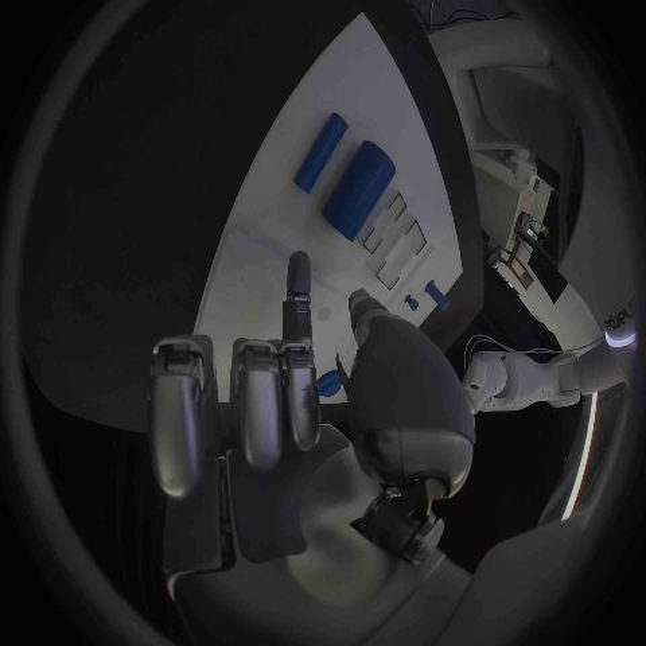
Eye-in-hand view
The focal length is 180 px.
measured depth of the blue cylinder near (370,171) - 11.1 centimeters
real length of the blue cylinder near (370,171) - 6.0 centimeters
